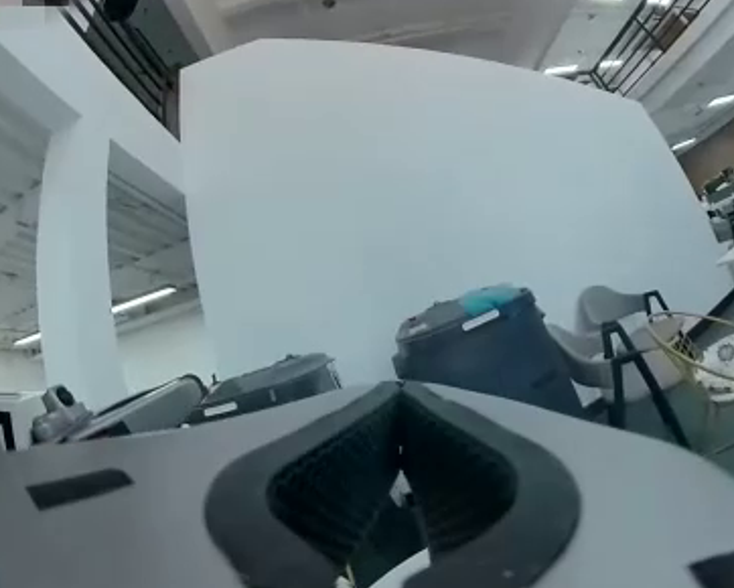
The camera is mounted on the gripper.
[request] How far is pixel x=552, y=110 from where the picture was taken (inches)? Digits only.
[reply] 73.7
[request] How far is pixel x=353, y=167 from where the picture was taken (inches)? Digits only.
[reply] 74.8
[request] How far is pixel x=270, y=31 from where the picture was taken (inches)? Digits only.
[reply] 159.5
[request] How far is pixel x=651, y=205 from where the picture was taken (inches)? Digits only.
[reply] 69.6
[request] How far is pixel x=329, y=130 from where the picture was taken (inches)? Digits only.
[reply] 76.2
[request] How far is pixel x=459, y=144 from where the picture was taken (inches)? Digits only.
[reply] 73.9
